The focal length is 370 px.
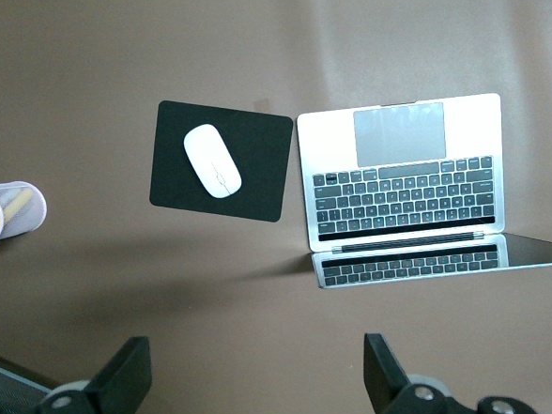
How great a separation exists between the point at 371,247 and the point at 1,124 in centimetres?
60.5

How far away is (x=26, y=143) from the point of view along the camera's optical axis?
1.863ft

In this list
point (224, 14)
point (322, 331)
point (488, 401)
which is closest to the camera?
point (488, 401)

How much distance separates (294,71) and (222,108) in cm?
12.1

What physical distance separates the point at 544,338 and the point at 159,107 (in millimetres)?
708

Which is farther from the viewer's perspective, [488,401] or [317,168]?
[317,168]

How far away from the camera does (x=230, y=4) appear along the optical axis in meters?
0.531

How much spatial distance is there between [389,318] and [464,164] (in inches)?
10.51

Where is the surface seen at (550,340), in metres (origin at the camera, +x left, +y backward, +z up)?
(-0.441, -0.573, -0.214)

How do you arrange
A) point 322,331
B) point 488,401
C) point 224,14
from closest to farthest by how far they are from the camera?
point 488,401, point 224,14, point 322,331

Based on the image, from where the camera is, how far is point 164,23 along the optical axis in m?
0.538

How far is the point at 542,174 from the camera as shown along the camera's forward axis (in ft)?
1.780

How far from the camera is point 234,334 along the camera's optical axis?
0.594 m

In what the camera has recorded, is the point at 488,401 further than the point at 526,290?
No

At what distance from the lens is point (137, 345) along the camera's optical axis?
0.140 meters

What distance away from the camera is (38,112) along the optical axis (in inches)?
22.10

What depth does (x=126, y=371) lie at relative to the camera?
0.128m

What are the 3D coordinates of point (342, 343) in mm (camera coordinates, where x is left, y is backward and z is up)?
(-108, -588, -221)

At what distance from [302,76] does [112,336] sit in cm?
51.7

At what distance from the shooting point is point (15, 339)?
0.609 m

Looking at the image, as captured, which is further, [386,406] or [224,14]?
[224,14]

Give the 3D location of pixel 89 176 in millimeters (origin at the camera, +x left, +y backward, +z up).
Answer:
(291, -571, 48)

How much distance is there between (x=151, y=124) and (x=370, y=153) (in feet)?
1.100
